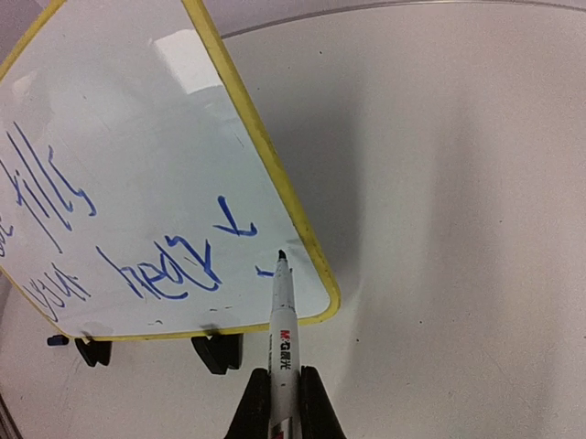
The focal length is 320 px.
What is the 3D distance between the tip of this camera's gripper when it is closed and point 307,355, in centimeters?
10.5

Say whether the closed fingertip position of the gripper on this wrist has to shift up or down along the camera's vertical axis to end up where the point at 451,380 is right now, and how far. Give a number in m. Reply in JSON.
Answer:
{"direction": "down", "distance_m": 0.041}

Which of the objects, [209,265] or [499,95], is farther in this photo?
[499,95]

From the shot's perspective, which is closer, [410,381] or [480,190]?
[410,381]

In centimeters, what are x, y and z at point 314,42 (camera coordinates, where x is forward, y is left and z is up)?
(34.7, -3.5, 21.9)

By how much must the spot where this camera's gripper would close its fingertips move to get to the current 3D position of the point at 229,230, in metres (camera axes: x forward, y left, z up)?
(0.056, 0.030, 0.046)

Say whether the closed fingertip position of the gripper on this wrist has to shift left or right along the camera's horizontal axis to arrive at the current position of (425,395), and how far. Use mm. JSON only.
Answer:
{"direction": "right", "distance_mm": 78}

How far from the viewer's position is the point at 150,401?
22.1 centimetres

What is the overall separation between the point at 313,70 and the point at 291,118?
0.073m

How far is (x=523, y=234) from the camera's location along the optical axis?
16.4cm

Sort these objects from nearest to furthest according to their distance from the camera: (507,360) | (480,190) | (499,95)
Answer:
(507,360) → (480,190) → (499,95)

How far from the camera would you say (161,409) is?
213 millimetres

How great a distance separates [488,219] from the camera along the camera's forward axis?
179 millimetres

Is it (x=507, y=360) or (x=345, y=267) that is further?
(x=345, y=267)

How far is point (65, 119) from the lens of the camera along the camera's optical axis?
0.125 meters

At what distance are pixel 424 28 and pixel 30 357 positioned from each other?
26.47 inches

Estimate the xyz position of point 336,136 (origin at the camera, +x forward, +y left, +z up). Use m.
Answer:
(0.263, -0.043, 0.072)

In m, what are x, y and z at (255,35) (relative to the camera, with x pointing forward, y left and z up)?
(0.421, 0.046, 0.280)

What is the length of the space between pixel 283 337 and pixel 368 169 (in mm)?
166

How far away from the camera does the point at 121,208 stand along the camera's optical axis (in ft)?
0.500

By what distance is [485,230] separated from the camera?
6.96 inches

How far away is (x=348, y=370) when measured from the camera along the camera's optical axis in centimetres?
17.6

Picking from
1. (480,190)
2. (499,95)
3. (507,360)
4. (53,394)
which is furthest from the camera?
(53,394)

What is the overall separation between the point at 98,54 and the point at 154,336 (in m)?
0.200

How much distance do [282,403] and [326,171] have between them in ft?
0.642

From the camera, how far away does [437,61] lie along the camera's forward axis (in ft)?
0.836

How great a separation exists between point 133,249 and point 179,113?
9.1cm
